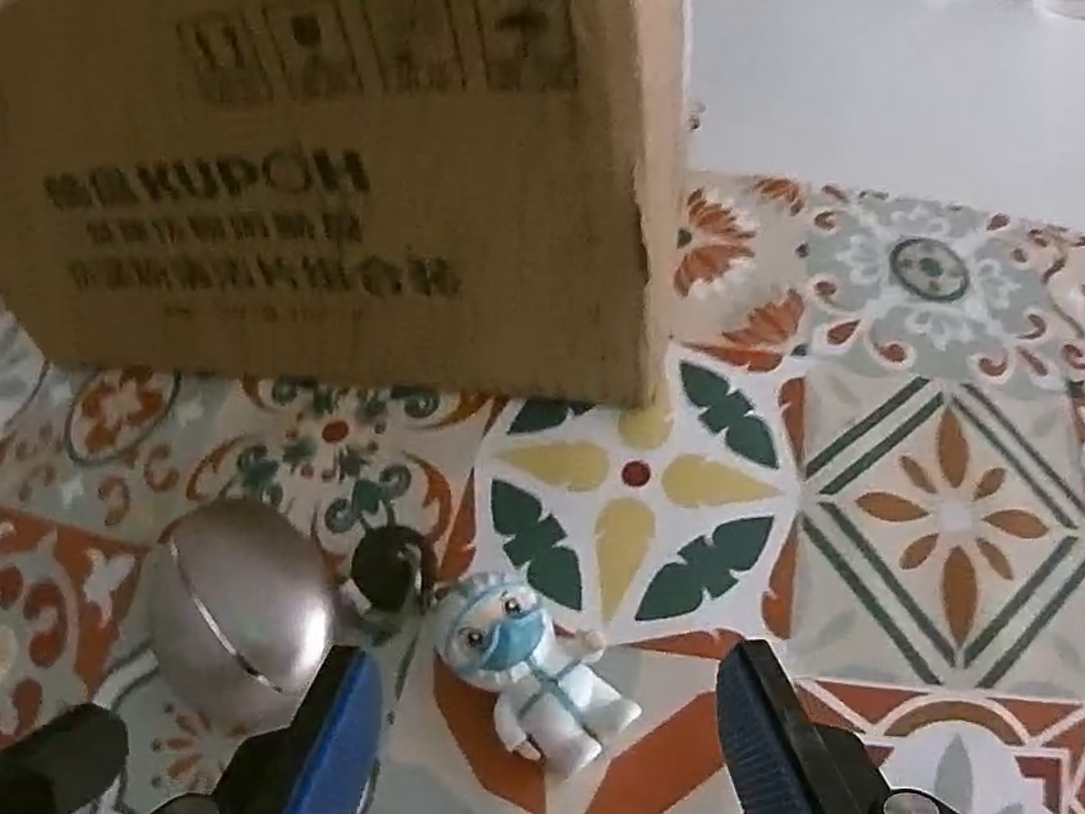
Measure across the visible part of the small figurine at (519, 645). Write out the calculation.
Actual size ≈ 4.9 cm
Edge pixels: (468, 575), (598, 755)
Size in pixels = √((598 − 468)² + (755 − 575)²) = 222 px
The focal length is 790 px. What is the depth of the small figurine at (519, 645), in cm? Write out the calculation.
Depth = focal length × actual size ÷ size in pixels = 790 × 4.9 ÷ 222 = 17.4 cm
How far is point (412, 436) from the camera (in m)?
0.23
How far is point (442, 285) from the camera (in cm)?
19.1
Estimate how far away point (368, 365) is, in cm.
23.0
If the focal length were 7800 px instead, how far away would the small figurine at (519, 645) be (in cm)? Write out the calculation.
Depth = focal length × actual size ÷ size in pixels = 7800 × 4.9 ÷ 222 = 172.2 cm
